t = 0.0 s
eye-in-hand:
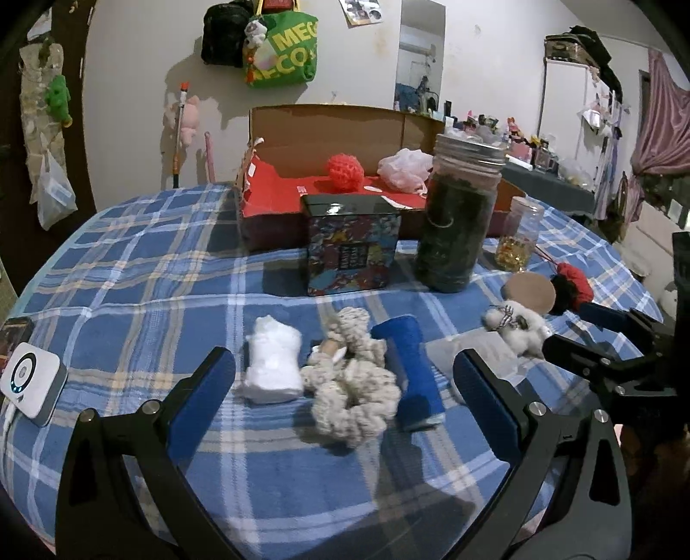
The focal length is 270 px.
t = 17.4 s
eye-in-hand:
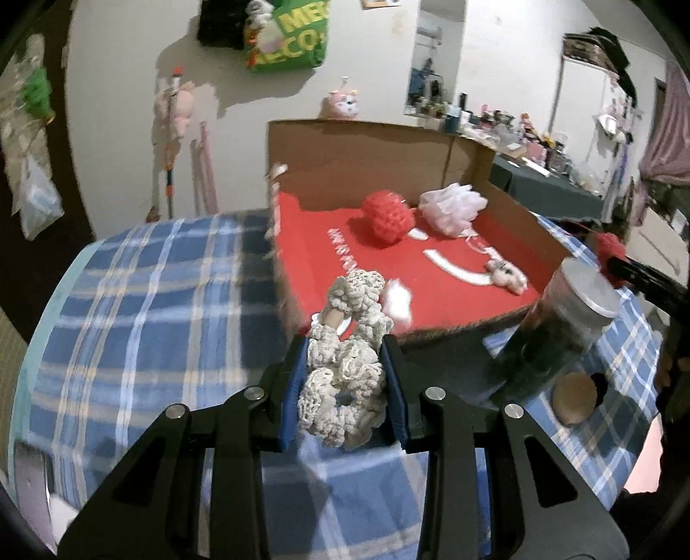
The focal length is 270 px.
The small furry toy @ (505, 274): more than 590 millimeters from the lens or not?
No.

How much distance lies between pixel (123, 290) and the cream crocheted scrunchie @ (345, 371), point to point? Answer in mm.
About 285 millimeters apart.

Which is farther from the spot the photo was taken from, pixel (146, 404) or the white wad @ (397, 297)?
The white wad @ (397, 297) lies farther out.

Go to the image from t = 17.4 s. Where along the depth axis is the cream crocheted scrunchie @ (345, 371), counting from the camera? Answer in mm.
It's 96 millimeters away.

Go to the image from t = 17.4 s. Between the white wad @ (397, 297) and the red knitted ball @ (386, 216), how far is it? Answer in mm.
They're about 117 millimeters apart.

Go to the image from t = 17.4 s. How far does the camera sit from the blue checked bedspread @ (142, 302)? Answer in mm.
Looks like 222 millimeters.

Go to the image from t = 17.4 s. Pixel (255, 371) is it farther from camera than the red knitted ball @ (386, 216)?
No.

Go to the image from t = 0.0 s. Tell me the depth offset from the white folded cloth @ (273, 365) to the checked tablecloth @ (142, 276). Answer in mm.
Approximately 76 millimeters.

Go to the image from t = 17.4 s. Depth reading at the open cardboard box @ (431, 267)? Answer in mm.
It's roughly 305 millimeters from the lens.

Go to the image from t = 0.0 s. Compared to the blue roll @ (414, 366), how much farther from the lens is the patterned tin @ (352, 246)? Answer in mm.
The gap is 49 millimeters.

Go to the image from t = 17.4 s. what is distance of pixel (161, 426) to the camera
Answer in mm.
Estimated at 54 millimeters.

